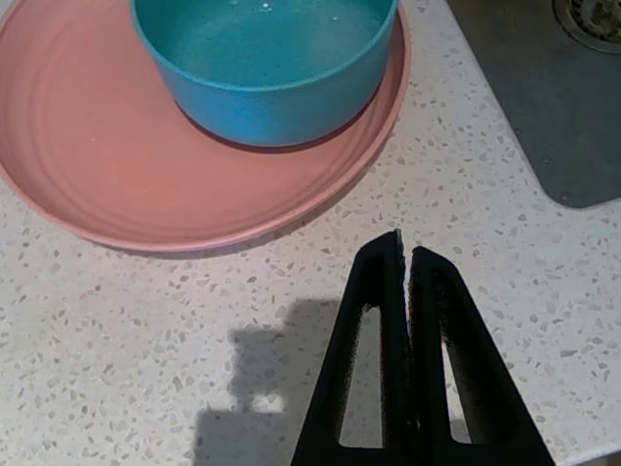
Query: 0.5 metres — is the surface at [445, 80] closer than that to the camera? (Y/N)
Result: Y
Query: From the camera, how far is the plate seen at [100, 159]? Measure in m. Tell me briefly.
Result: The depth is 0.316 metres.
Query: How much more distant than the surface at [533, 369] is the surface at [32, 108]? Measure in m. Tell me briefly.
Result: That's about 0.074 metres.
